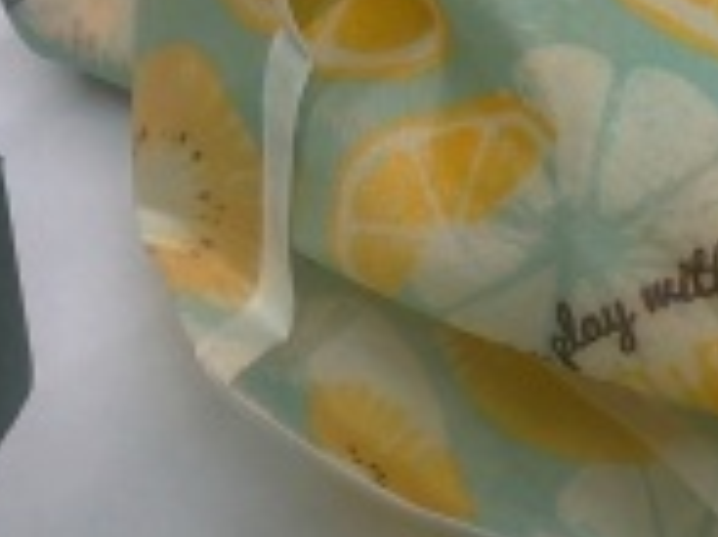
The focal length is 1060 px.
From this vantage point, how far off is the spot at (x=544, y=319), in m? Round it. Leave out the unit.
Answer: 0.11
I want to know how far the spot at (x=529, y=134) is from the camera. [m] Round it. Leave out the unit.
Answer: 0.12
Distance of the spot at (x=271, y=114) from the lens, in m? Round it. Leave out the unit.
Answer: 0.13
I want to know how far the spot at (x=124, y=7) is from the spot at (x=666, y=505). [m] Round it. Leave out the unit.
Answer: 0.11
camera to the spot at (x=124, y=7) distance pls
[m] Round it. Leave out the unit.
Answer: 0.17
